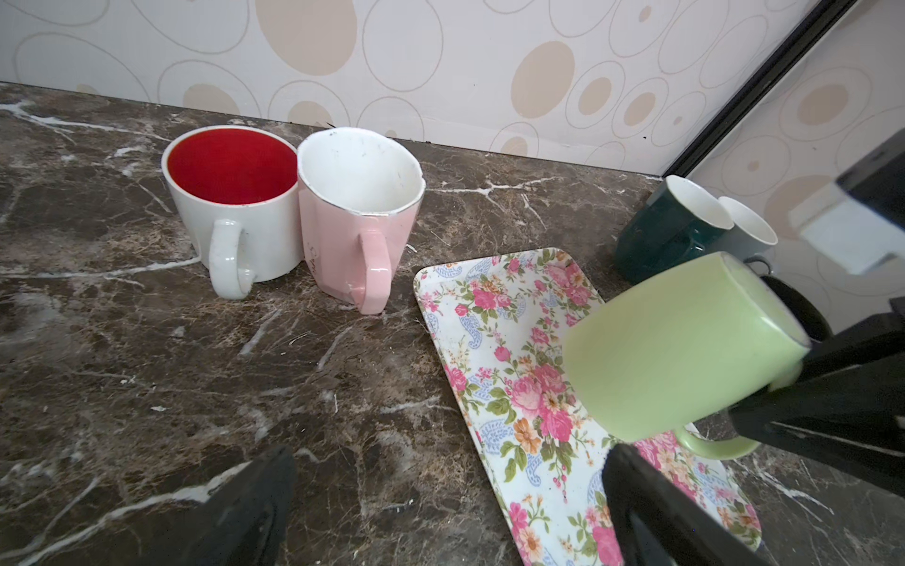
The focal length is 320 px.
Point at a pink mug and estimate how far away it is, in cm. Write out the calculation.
Location: (359, 173)
Edges: (321, 288), (373, 132)
Apparent size = sqrt((373 - 321)**2 + (288 - 132)**2) = 164 px
Actual size ~ 11.7 cm
Distance = focal length * actual size / apparent size = 320 * 11.7 / 164 = 22.8 cm
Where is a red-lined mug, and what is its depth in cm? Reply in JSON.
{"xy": [227, 168], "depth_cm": 24.9}
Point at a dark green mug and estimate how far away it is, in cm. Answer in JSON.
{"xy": [683, 219], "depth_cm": 34.2}
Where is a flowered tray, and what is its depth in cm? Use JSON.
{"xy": [501, 305], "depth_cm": 32.4}
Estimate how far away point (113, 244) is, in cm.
24.3
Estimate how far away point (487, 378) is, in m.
0.272
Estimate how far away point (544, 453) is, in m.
0.249
